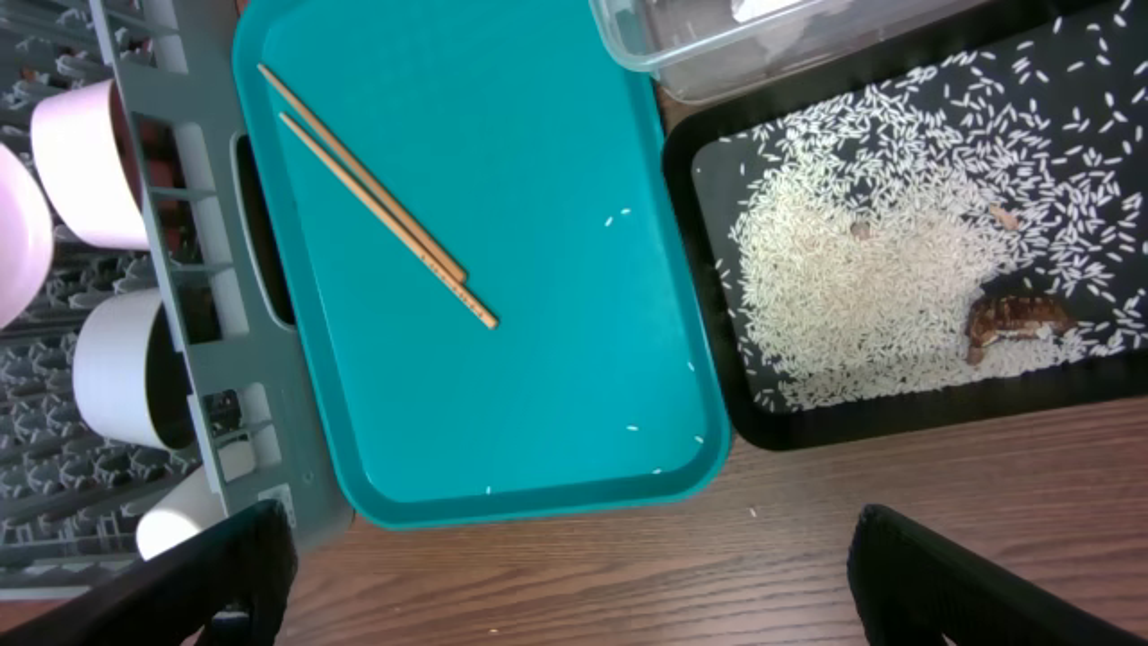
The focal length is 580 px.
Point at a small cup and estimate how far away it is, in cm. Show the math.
Location: (130, 374)
Opposite edges: (114, 298), (143, 446)
Span in the image = √((143 - 114)² + (446 - 298)²) = 151 px
Real span ≈ 9.8 cm
Distance from the camera = focal length × real span / span in the image = 580 × 9.8 / 151 = 37.6 cm
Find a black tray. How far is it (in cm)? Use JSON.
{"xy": [1098, 379], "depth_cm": 27.9}
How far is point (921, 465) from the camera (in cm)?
32.0
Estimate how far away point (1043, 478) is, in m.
0.301
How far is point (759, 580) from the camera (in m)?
0.360
